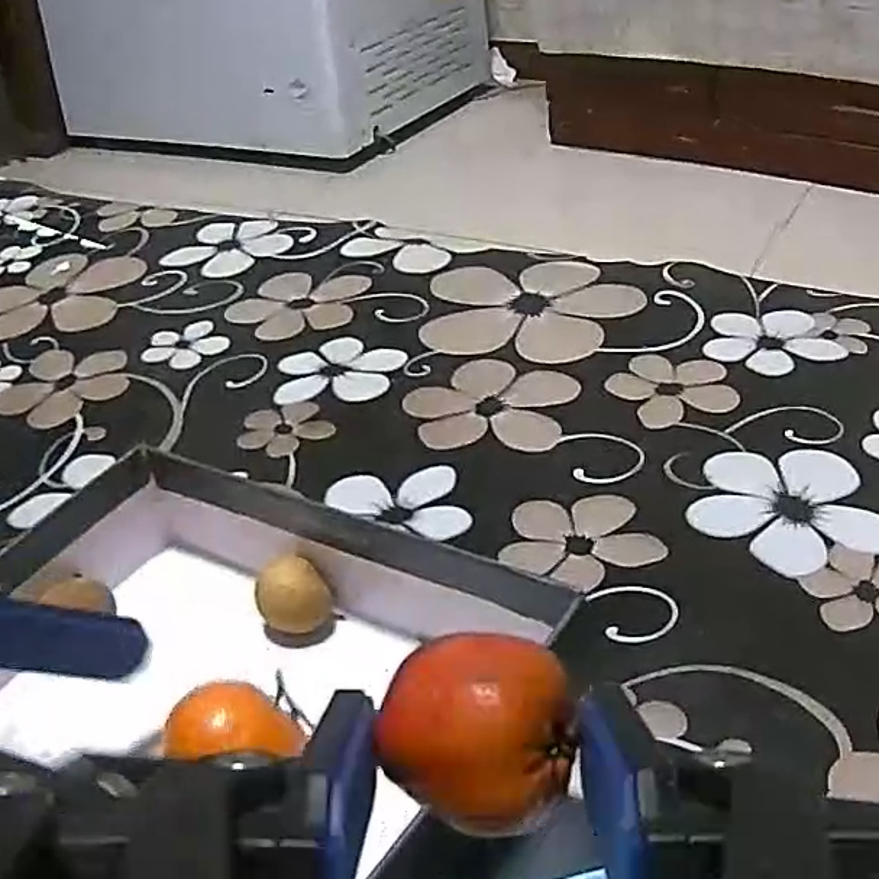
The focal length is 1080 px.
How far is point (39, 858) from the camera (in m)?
0.077
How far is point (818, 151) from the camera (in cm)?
167.8
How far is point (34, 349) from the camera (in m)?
0.524
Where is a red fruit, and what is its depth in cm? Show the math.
Position in the image: (472, 734)
Endpoints: (474, 634), (474, 833)
Apparent span = 833 - 634 = 199 px
Actual span ~ 2.6 cm
Depth = focal length * actual span / apparent span = 1080 * 2.6 / 199 = 14.1 cm
